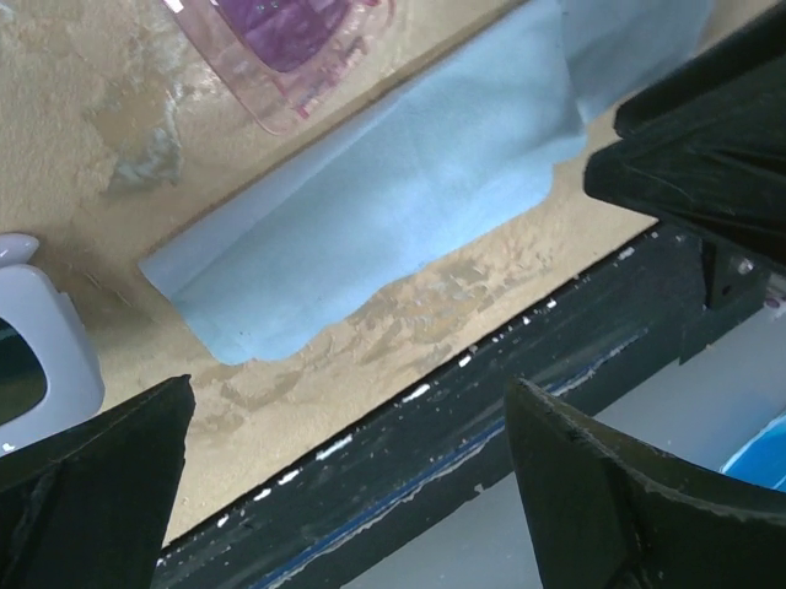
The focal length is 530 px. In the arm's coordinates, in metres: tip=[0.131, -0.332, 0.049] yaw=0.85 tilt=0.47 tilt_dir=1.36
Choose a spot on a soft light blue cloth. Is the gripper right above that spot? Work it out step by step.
Soft light blue cloth: pixel (434, 166)
Going straight down, the gripper lands at: (300, 305)
Gap right in the image ~ 0.047 m
Gap up in the image ~ 0.042 m
Image right, in the arm's axes = (cos(yaw), sin(yaw)) = (cos(0.85), sin(0.85)) = (0.660, 0.751)
Image up, in the arm's axes = (-sin(yaw), cos(yaw)) = (-0.751, 0.660)
Move = gap right * image right + gap up * image up = 0.047 * (0.660, 0.751) + 0.042 * (-0.751, 0.660) = (-0.001, 0.063) m
New position = tip + move = (0.131, -0.332) + (-0.001, 0.063) = (0.130, -0.269) m
Length of the move = sqrt((-0.001)**2 + 0.063**2) = 0.063 m
Lined up (within 0.02 m)? 0.063 >= 0.02, so no
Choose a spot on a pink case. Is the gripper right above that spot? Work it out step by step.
Pink case: pixel (281, 48)
Going straight down, the gripper lands at: (300, 305)
Gap right in the image ~ 0.000 m
Gap up in the image ~ 0.080 m
Image right, in the arm's axes = (cos(yaw), sin(yaw)) = (cos(0.85), sin(0.85)) = (0.660, 0.751)
Image up, in the arm's axes = (-sin(yaw), cos(yaw)) = (-0.751, 0.660)
Move = gap right * image right + gap up * image up = 0.000 * (0.660, 0.751) + 0.080 * (-0.751, 0.660) = (-0.060, 0.053) m
New position = tip + move = (0.131, -0.332) + (-0.060, 0.053) = (0.071, -0.279) m
Length of the move = sqrt((-0.060)**2 + 0.053**2) = 0.080 m
Lined up (within 0.02 m)? 0.080 >= 0.02, so no
